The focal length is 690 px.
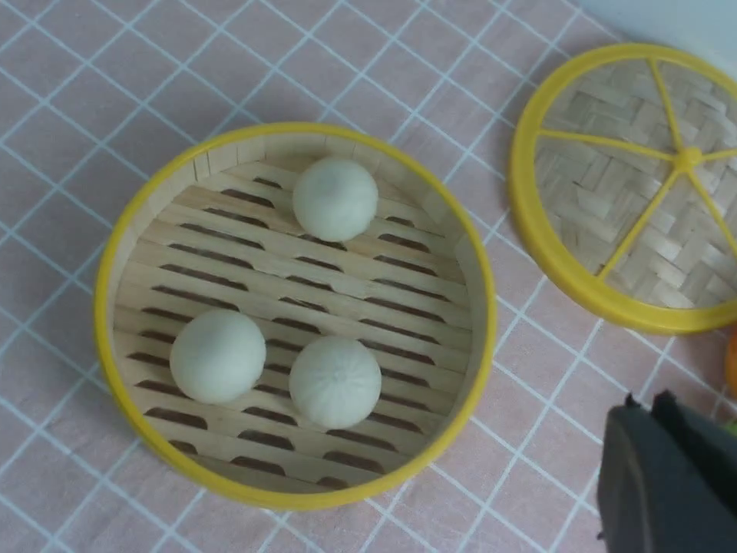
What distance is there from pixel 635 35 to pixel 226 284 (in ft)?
1.214

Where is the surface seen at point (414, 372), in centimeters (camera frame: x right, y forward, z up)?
(2.7, 41.3, -5.7)

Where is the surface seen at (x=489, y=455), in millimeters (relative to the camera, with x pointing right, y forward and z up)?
(76, 435, -113)

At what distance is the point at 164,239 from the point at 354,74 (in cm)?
18.7

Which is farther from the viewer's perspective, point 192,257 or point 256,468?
point 192,257

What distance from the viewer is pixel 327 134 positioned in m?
0.413

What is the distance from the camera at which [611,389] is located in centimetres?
46.0

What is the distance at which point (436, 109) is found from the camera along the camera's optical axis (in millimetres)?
502

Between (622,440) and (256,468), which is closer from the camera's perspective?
(622,440)

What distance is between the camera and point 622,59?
513 millimetres

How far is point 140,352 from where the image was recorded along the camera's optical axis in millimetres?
389

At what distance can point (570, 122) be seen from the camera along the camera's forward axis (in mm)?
490

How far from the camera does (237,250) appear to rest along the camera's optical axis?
1.379 feet

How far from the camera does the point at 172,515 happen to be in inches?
15.65

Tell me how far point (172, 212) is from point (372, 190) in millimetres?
120

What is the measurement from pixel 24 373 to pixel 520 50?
1.335 ft

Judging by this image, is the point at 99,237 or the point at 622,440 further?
the point at 99,237
